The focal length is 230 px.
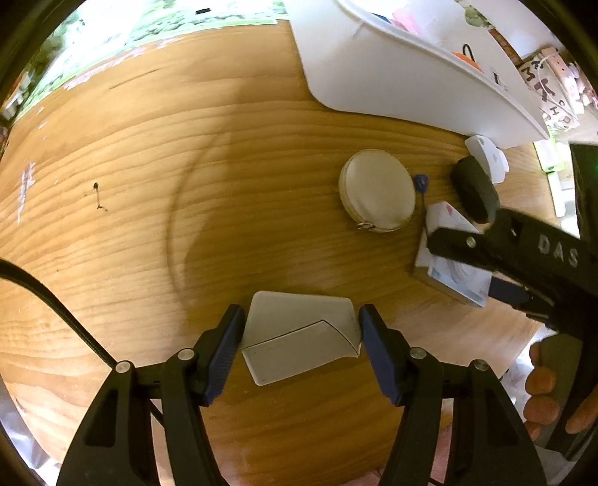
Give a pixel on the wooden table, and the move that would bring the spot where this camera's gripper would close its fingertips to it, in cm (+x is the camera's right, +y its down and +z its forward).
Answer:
[150,224], offset (-8.7, -5.0, -1.7)

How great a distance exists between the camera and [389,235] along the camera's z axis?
0.483ft

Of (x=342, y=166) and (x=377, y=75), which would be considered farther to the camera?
(x=342, y=166)

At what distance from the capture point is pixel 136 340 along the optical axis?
0.11 m

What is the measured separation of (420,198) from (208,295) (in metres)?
0.16

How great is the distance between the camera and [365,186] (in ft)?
0.42

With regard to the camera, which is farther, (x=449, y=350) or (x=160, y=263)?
(x=449, y=350)

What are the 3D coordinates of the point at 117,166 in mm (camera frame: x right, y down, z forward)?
(-119, -55, 108)

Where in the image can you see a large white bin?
[392,60]

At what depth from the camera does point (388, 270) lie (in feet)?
0.48

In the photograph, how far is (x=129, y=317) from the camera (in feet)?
0.35

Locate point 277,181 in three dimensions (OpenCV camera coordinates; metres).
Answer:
(-0.013, -0.041, 0.132)

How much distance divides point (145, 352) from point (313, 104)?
7.86 inches

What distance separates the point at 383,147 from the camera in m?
0.15

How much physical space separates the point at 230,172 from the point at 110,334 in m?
0.13

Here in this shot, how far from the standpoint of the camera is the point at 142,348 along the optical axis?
107 mm

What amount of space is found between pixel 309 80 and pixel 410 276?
15.7cm

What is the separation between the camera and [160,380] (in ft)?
0.21

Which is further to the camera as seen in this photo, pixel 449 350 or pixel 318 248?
pixel 449 350
